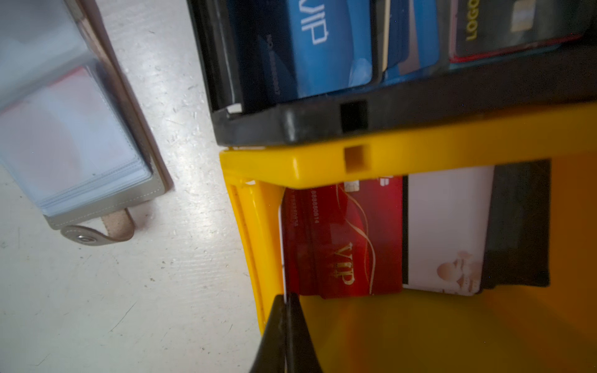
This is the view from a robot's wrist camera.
(1) If I wanted my jaws lined up with the yellow bin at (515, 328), how far would I slide sideways, in cm? A rough figure will do.
Solution: right: 12 centimeters
(2) How far forward until the jaws are level with the red VIP card at (343, 220), in cm? A rough figure will do.
Solution: roughly 4 centimeters
(3) In the gripper's own coordinates, how far up or down is the yellow bin from its approach axis, in cm? A rough figure will do.
Solution: down: 2 centimeters
